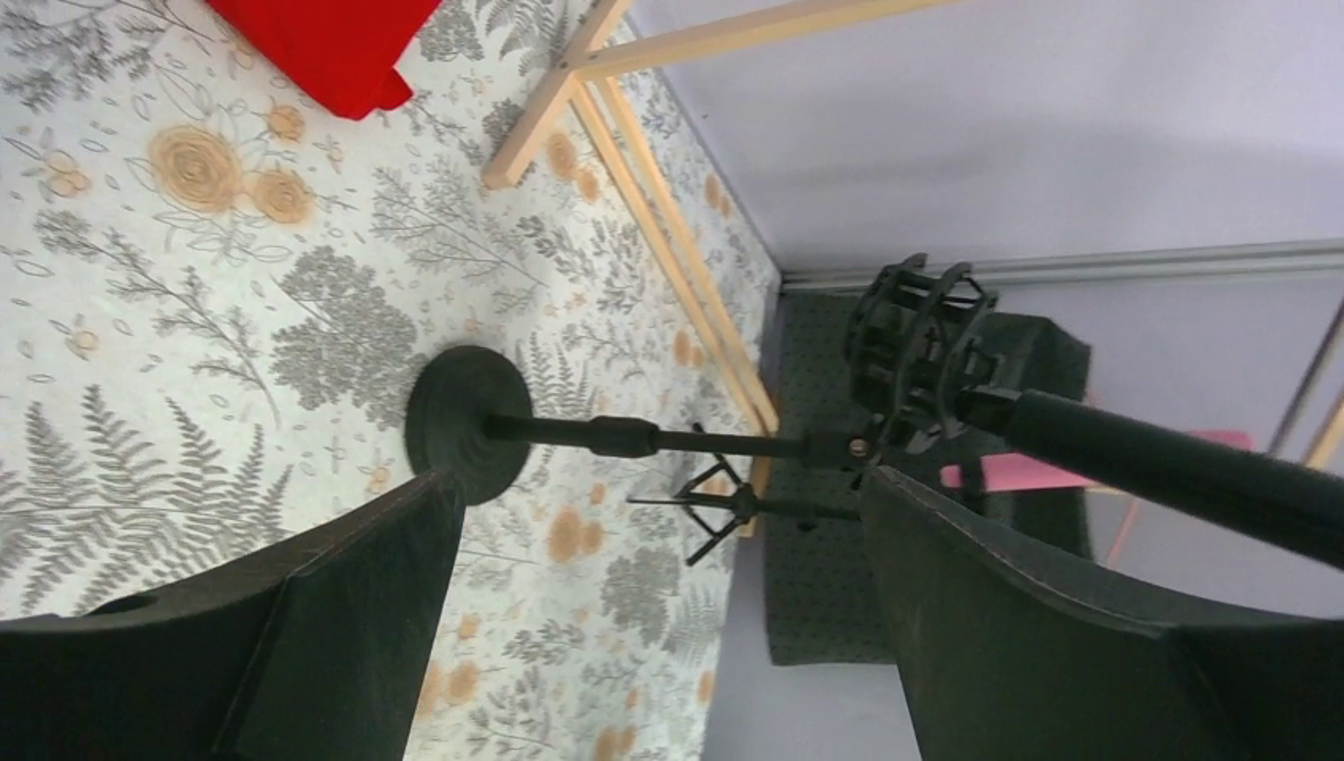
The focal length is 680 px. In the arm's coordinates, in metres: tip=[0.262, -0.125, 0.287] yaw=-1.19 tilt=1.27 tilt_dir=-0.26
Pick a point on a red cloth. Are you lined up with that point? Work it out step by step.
Red cloth: pixel (333, 40)
Going straight down, the gripper lands at: (75, 430)
Gap right in the picture ≈ 0.094 m
Gap up in the picture ≈ 0.195 m
Picture right, in the arm's axes = (cos(yaw), sin(yaw)) = (cos(-1.19), sin(-1.19)) = (0.372, -0.928)
Picture up, in the arm's axes = (-sin(yaw), cos(yaw)) = (0.928, 0.372)
Move = gap right × picture right + gap up × picture up = 0.094 × (0.372, -0.928) + 0.195 × (0.928, 0.372) = (0.216, -0.015) m
Target = tip + move = (0.262, -0.125) + (0.216, -0.015) = (0.478, -0.140) m
Distance to move = √(0.216² + (-0.015)²) = 0.217 m
Lined up (within 0.02 m)? 0.217 ≥ 0.02, so no
